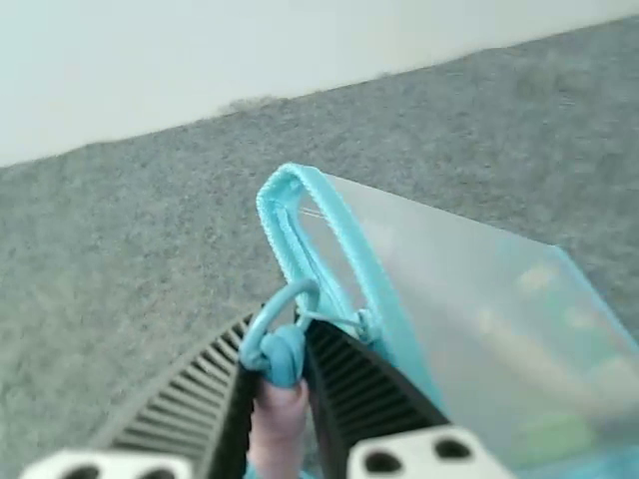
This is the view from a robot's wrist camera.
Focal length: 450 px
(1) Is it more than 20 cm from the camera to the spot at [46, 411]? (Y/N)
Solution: Y
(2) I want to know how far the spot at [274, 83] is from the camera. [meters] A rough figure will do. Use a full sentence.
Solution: The spot at [274, 83] appears at a camera distance of 0.41 m.
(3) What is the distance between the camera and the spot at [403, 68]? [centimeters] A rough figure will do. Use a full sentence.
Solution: The range from the camera to the spot at [403, 68] is 43 cm.
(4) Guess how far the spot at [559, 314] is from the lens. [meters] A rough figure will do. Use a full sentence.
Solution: The camera is separated from the spot at [559, 314] by 0.24 m.
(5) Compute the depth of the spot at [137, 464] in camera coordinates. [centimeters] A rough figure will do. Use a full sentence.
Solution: Along the camera's viewing axis, the spot at [137, 464] is 7 cm out.
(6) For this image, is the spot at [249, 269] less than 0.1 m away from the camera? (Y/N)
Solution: N
